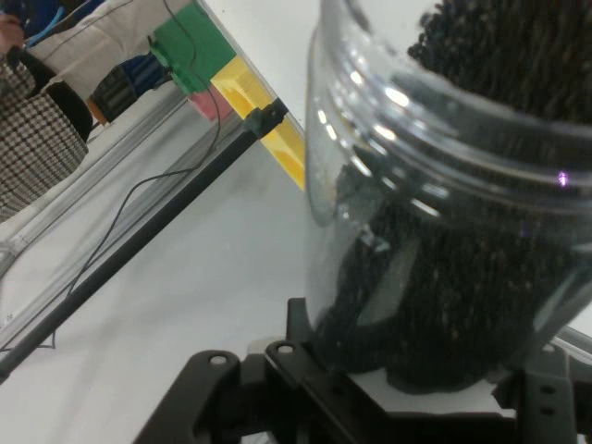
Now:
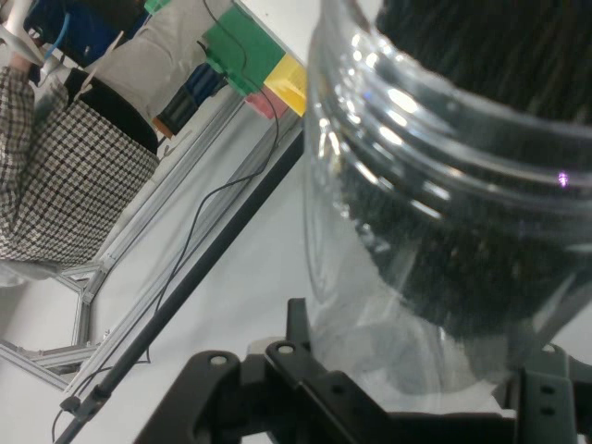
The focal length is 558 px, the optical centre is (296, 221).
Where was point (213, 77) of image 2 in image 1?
[157, 70]
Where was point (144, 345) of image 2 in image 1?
[50, 329]
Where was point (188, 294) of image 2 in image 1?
[105, 280]
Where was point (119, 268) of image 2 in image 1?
[30, 253]
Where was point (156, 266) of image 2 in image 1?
[72, 254]
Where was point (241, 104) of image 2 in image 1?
[183, 102]
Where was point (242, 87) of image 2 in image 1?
[187, 84]
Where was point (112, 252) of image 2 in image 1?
[25, 235]
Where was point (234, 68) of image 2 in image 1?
[181, 64]
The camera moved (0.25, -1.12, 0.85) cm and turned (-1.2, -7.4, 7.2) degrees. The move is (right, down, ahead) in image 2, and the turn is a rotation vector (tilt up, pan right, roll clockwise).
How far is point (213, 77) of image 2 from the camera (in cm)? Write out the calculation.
In image 1: (157, 70)
Lens distortion: small
Corrected for the turn = (157, 70) rotated by (1.2, 7.4, -7.2) degrees = (213, 75)
Disparity in y = 75 - 77 = -2 px, too small to triangulate
Depth: about 232.4 cm
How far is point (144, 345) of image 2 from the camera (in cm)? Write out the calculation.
In image 1: (50, 329)
Lens distortion: small
Corrected for the turn = (50, 329) rotated by (1.2, 7.4, -7.2) degrees = (146, 336)
Disparity in y = 336 - 345 = -9 px, too small to triangulate
Depth: about 75.0 cm
